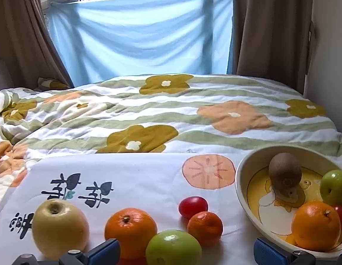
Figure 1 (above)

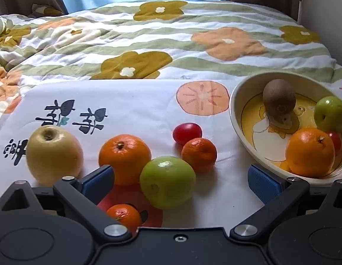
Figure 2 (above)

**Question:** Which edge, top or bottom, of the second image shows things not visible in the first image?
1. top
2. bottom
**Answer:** 2

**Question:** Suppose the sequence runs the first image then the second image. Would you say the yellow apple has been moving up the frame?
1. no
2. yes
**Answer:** 2

